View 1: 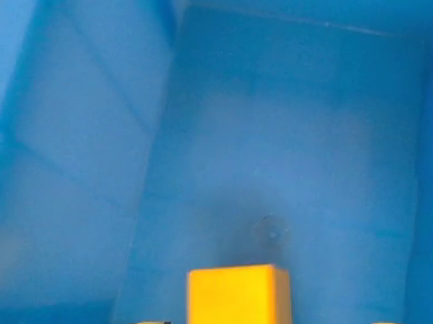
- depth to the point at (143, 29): 0.183 m.
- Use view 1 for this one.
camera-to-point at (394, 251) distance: 0.192 m.
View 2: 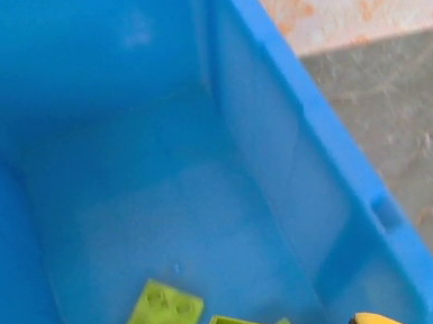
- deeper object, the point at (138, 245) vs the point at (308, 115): The point at (138, 245).
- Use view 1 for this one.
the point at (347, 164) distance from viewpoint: 0.205 m.
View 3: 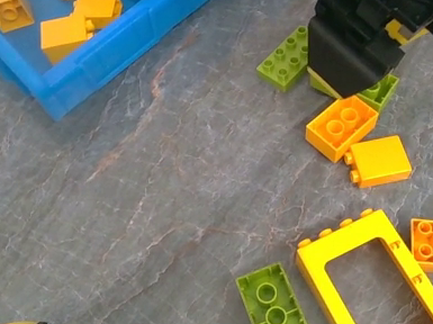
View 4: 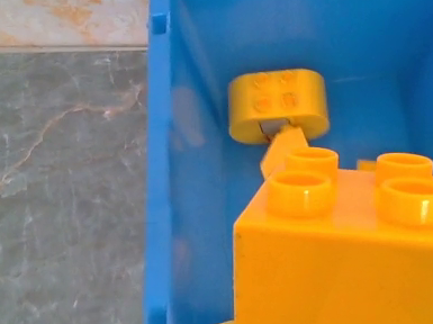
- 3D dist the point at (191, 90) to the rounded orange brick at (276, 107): 0.054 m.
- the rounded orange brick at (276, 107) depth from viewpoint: 0.264 m.
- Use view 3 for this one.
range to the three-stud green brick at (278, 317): 0.273 m.
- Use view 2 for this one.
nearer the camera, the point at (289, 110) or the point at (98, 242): The point at (289, 110).
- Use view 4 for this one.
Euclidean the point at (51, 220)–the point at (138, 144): 0.079 m.
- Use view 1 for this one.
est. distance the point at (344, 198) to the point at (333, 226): 0.014 m.
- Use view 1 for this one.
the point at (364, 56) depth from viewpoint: 0.219 m.
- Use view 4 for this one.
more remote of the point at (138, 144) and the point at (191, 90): The point at (138, 144).
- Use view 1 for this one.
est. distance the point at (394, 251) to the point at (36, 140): 0.153 m.
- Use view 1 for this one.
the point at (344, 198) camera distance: 0.201 m.
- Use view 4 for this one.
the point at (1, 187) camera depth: 0.333 m.
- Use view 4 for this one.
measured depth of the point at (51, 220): 0.315 m.
